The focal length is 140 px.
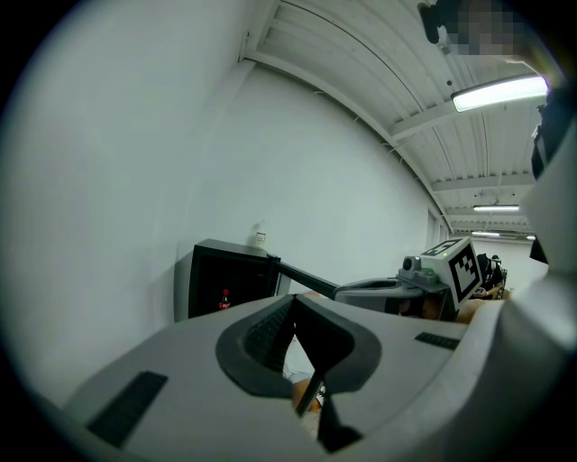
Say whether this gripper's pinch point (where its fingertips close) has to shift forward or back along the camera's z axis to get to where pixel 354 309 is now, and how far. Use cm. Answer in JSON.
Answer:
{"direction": "back", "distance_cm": 3.2}

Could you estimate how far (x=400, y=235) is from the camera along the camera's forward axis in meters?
1.75

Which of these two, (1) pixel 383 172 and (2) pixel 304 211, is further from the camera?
(1) pixel 383 172

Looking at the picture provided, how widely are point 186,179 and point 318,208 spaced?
3.409 feet

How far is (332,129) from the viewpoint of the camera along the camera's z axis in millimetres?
1245

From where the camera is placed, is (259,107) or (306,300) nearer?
(306,300)

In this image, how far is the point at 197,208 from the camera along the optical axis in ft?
2.68

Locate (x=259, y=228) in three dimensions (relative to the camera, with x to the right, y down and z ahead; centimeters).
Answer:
(-23.3, -0.7, 98.5)

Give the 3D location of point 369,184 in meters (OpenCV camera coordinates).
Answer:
(0.934, -0.540, 1.450)

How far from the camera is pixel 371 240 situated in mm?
1464

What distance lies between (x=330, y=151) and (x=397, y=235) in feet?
5.01

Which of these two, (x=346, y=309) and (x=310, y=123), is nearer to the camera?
(x=346, y=309)

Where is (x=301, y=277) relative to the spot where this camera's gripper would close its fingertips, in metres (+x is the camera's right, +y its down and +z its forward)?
(0.030, 0.118, 0.360)

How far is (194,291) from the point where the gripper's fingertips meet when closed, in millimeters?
641

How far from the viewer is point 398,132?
134.0cm

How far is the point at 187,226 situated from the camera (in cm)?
79.3

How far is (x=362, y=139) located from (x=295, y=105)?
3.121ft

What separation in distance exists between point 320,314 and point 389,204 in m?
2.09

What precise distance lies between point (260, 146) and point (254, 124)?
0.23 metres

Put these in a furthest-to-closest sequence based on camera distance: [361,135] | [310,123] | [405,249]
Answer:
[405,249] > [361,135] > [310,123]

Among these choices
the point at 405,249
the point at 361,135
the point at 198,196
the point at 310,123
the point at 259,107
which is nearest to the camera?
the point at 198,196

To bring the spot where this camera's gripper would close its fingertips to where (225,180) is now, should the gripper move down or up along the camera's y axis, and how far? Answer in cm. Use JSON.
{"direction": "up", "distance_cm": 40.9}

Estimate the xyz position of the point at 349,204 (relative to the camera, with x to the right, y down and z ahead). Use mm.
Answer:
(598, -260, 1317)

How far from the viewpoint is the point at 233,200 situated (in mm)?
911

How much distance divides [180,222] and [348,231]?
55.54 inches

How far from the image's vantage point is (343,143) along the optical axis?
1300 millimetres

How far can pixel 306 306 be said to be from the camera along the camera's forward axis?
0.298ft
